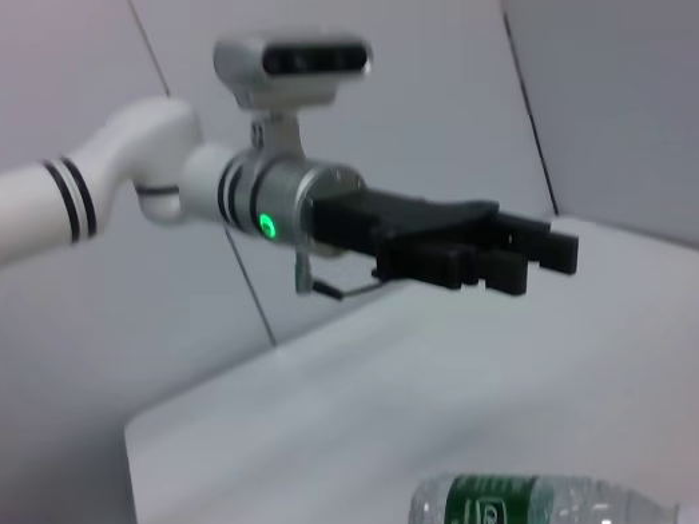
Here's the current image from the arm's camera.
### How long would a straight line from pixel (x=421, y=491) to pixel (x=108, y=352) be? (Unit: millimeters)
Approx. 498mm

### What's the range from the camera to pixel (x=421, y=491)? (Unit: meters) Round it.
Approx. 0.51m

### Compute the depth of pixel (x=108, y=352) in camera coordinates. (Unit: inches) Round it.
Approx. 35in

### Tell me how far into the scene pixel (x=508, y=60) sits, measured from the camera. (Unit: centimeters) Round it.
Approx. 99cm

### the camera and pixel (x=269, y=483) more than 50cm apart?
Yep

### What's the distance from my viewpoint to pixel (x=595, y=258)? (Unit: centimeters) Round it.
Approx. 89cm

